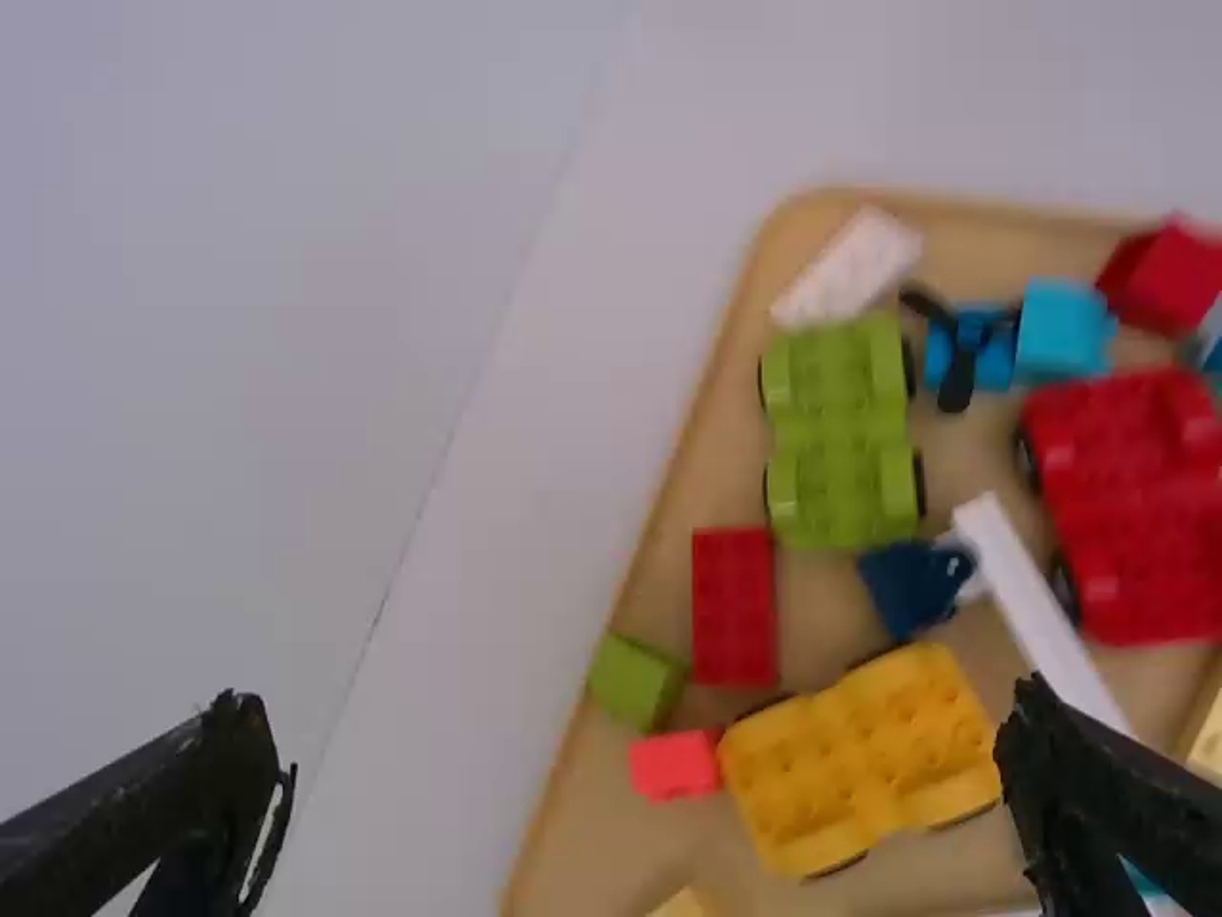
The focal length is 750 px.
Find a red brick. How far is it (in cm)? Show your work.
Location: (734, 606)
Edges: (735, 528), (735, 688)
Apparent size = 688 - 528 = 160 px
True size ~ 5.5 cm
Depth = focal length * true size / apparent size = 750 * 5.5 / 160 = 25.8 cm
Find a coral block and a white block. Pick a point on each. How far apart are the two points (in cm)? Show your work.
Coral block: pixel (676, 765), depth ~ 23.8 cm
White block: pixel (850, 268), depth ~ 26.2 cm
Gap across the image ~ 17.7 cm
Depth gap = 26.2 - 23.8 = 2.4 cm
Straight-line distance = sqrt(gap across the image**2 + depth gap**2) = sqrt(17.7**2 + 2.4**2) = 17.9 cm
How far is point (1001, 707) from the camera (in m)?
0.24
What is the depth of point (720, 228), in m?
0.29
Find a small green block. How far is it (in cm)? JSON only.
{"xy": [634, 681], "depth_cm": 26.2}
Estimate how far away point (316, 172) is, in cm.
35.9
